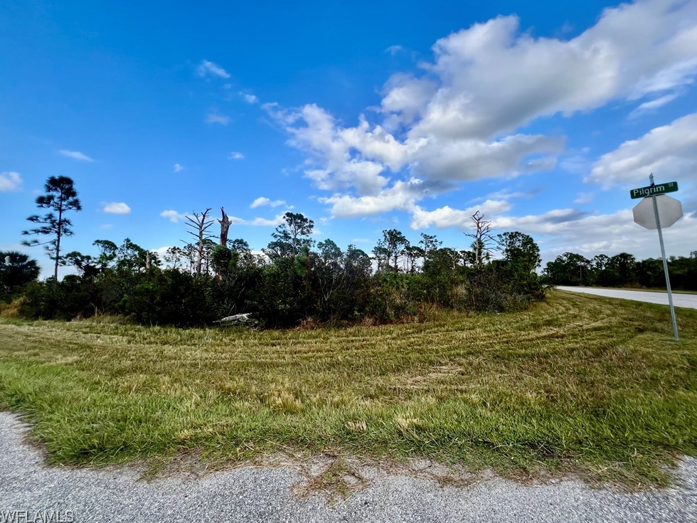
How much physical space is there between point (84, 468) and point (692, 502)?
13.1 ft

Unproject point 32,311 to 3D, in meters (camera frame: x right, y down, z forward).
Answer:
(-15.04, 2.40, 14.79)

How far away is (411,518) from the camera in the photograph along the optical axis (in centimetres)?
171

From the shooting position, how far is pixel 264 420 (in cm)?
293

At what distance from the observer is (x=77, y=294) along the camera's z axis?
569 inches

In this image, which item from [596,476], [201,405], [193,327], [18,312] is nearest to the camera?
[596,476]

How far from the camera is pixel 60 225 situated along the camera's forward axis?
72.7 ft

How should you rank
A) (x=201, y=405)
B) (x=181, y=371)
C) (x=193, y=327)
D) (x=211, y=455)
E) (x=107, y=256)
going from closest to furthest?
(x=211, y=455)
(x=201, y=405)
(x=181, y=371)
(x=193, y=327)
(x=107, y=256)

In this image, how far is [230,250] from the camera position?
12190mm

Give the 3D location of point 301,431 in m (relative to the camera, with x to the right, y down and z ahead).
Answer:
(-0.40, 1.47, 2.66)

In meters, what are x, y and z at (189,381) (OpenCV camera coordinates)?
(-2.38, 1.80, 4.64)

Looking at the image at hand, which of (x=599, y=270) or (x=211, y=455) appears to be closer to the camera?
(x=211, y=455)

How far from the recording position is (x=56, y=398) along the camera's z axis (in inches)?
140

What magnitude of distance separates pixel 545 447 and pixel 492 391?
57.1 inches

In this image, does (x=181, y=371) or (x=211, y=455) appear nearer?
(x=211, y=455)

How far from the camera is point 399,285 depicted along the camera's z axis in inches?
475

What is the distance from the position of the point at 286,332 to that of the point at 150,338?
3703 millimetres

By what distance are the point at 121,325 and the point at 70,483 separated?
10.7m

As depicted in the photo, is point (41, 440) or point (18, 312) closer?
point (41, 440)

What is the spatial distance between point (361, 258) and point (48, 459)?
381 inches

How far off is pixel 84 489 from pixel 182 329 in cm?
875

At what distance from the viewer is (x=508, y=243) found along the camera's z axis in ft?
72.7

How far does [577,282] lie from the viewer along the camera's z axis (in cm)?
5911
